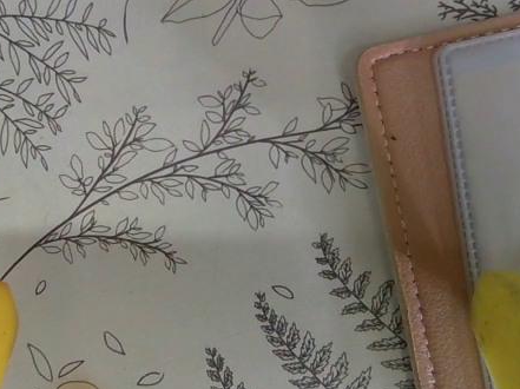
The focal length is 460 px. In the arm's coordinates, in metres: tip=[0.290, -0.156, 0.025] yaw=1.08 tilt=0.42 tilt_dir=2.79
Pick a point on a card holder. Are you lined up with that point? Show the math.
Card holder: pixel (403, 96)
Spot straight below the gripper: (245, 278)
Gap right in the image ≈ 0.035 m
Gap up in the image ≈ 0.041 m
Image right, in the arm's axes = (cos(yaw), sin(yaw)) = (cos(1.08), sin(1.08)) = (0.471, 0.882)
Image up, in the arm's axes = (-sin(yaw), cos(yaw)) = (-0.882, 0.471)
Move = gap right · image right + gap up · image up = 0.035 · (0.471, 0.882) + 0.041 · (-0.882, 0.471) = (-0.020, 0.050) m
Target = tip + move = (0.290, -0.156) + (-0.020, 0.050) = (0.270, -0.106) m
Length of the move = √((-0.020)² + 0.050²) = 0.054 m
Lined up (within 0.02 m)? 0.054 ≥ 0.02, so no
